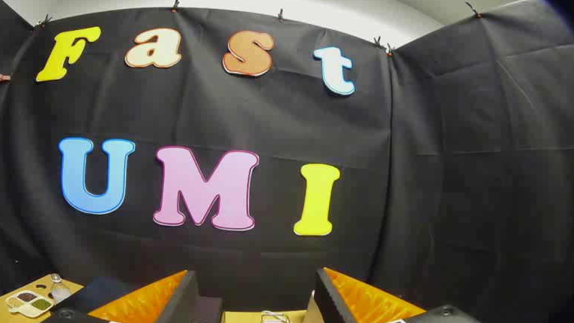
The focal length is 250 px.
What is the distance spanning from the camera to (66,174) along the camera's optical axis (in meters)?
0.64

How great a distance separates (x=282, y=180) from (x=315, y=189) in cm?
13.4

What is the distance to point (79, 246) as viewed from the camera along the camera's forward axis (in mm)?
610

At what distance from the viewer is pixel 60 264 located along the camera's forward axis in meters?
0.56

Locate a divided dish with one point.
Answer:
[30, 303]

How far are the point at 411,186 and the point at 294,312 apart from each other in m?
0.73

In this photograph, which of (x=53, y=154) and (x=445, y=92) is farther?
(x=445, y=92)

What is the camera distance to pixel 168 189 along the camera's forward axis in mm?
754

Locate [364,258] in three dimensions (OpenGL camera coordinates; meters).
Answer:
(0.348, -0.473, -0.950)

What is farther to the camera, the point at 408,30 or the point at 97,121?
the point at 408,30

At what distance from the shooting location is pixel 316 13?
108.5 centimetres

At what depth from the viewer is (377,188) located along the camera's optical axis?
1.01 m

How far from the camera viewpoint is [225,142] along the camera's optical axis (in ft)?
2.74

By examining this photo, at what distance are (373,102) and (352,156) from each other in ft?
1.09

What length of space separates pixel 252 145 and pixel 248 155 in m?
0.04

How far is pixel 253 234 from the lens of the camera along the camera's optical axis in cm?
81.6

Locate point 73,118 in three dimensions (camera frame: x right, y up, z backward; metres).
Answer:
(-0.807, 0.210, -0.665)
